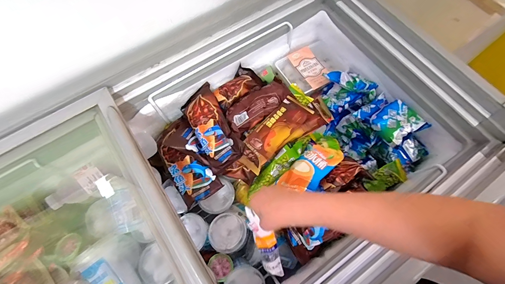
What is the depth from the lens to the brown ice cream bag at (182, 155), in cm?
60.7
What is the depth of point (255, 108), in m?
0.618
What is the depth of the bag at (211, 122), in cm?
59.4
